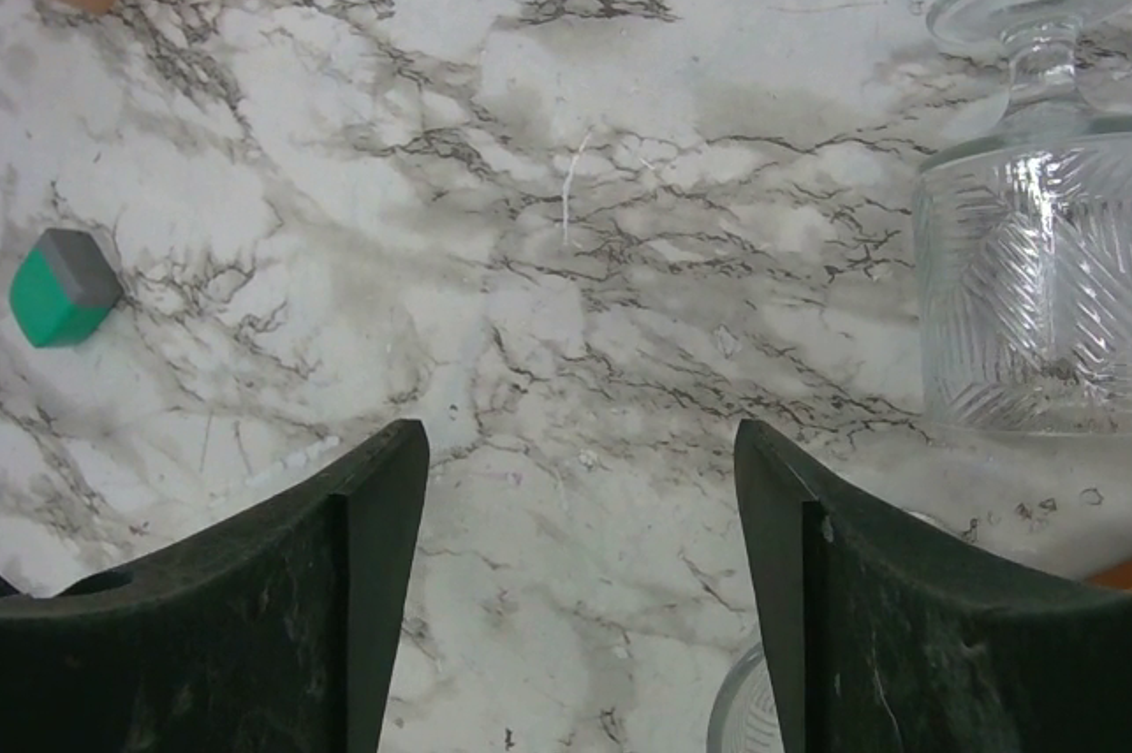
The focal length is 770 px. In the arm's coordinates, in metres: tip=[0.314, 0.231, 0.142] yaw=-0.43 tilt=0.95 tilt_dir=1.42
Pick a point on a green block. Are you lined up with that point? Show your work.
Green block: pixel (64, 291)
Where the gripper would land, going straight down: (731, 401)
Gap right in the picture ≈ -0.317 m
Gap up in the picture ≈ 0.050 m
Picture right, in the arm's axes = (cos(yaw), sin(yaw)) = (cos(-0.43), sin(-0.43)) = (0.909, -0.417)
Picture up, in the arm's axes = (-sin(yaw), cos(yaw)) = (0.417, 0.909)
Move = gap right × picture right + gap up × picture up = -0.317 × (0.909, -0.417) + 0.050 × (0.417, 0.909) = (-0.267, 0.178) m
New position = tip + move = (0.314, 0.231) + (-0.267, 0.178) = (0.047, 0.409) m
Length of the move = √((-0.267)² + 0.178²) = 0.321 m
Lined up (within 0.02 m)? 0.321 ≥ 0.02, so no
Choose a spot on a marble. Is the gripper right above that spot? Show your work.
Marble: pixel (477, 160)
Where the gripper would land, going straight down: (731, 401)
Gap right in the picture ≈ -0.099 m
Gap up in the picture ≈ 0.094 m
Picture right, in the arm's axes = (cos(yaw), sin(yaw)) = (cos(-0.43), sin(-0.43)) = (0.909, -0.417)
Picture up, in the arm's axes = (-sin(yaw), cos(yaw)) = (0.417, 0.909)
Move = gap right × picture right + gap up × picture up = -0.099 × (0.909, -0.417) + 0.094 × (0.417, 0.909) = (-0.051, 0.127) m
New position = tip + move = (0.314, 0.231) + (-0.051, 0.127) = (0.263, 0.358) m
Length of the move = √((-0.051)² + 0.127²) = 0.137 m
Lined up (within 0.02 m)? 0.137 ≥ 0.02, so no
